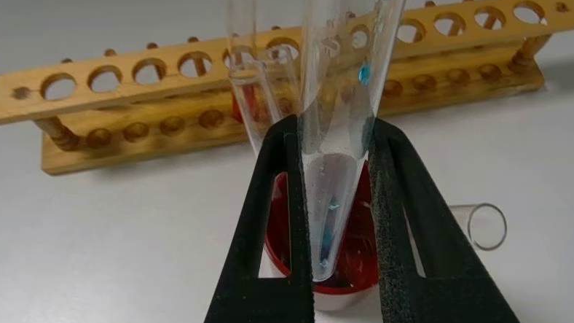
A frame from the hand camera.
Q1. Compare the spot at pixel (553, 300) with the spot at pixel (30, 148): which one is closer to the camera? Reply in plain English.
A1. The spot at pixel (553, 300) is the nearer one.

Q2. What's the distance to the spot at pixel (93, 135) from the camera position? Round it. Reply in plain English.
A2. Depth: 38 cm.

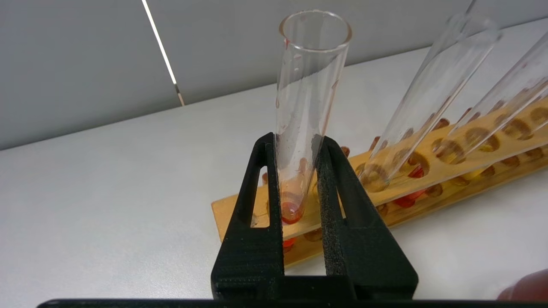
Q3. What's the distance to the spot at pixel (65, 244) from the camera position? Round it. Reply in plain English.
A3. Depth: 24 cm.

